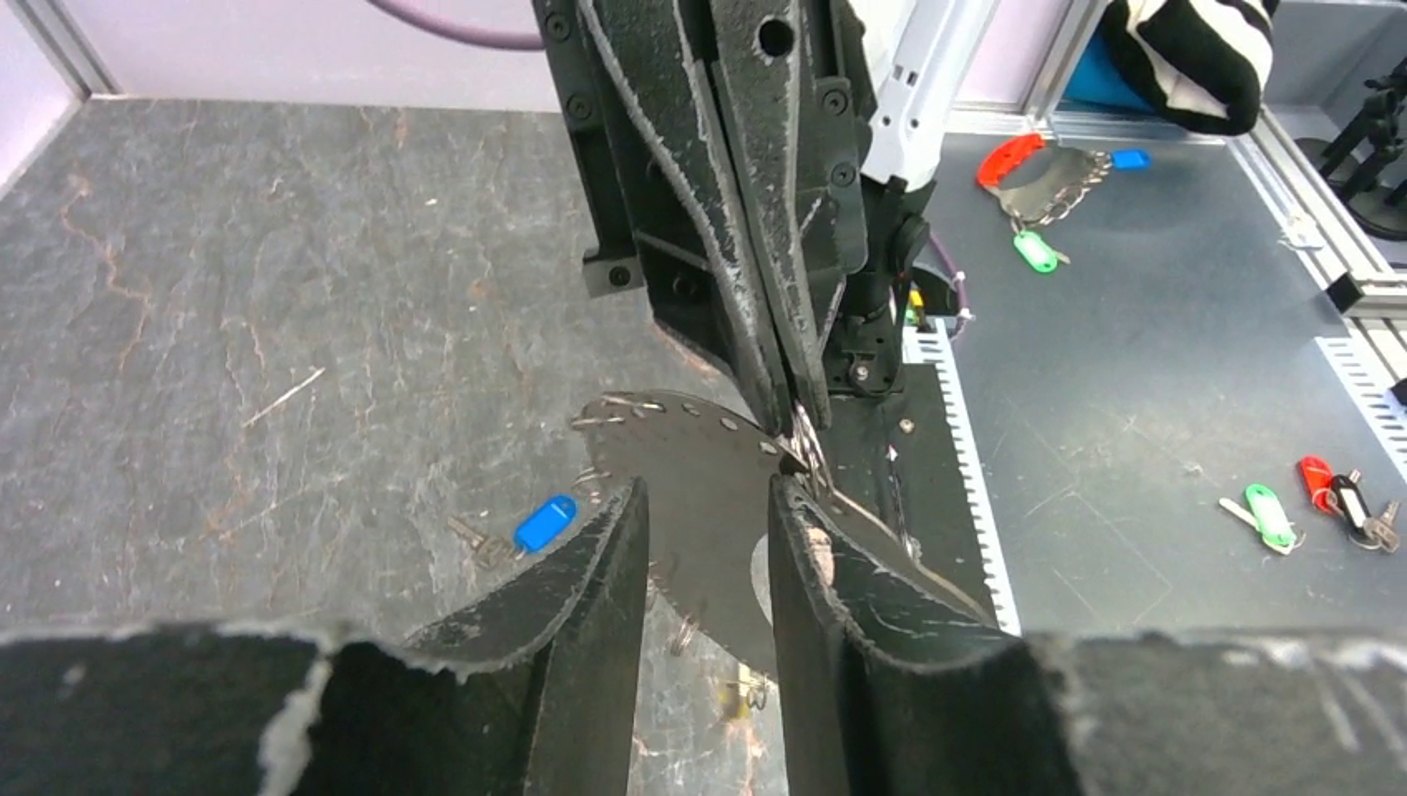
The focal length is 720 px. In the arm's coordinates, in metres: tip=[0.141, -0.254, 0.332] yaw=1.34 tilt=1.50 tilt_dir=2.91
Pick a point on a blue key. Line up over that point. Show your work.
Blue key: at (555, 514)
Where the gripper would land: (698, 754)
Error right in the image ≈ -0.099 m
Error up in the image ≈ 0.149 m
Image right, in the arm's axes = (cos(yaw), sin(yaw)) = (cos(1.34), sin(1.34)) = (0.229, 0.973)
Image up, in the arm's axes = (-sin(yaw), cos(yaw)) = (-0.973, 0.229)
Move = error right × image right + error up × image up = -0.099 × (0.229, 0.973) + 0.149 × (-0.973, 0.229) = (-0.168, -0.062) m
Target = tip + move = (0.141, -0.254) + (-0.168, -0.062) = (-0.027, -0.316) m
Length of the move = √((-0.168)² + (-0.062)²) = 0.179 m
Lined up before moving (within 0.02 m)? 0.179 ≥ 0.02, so no
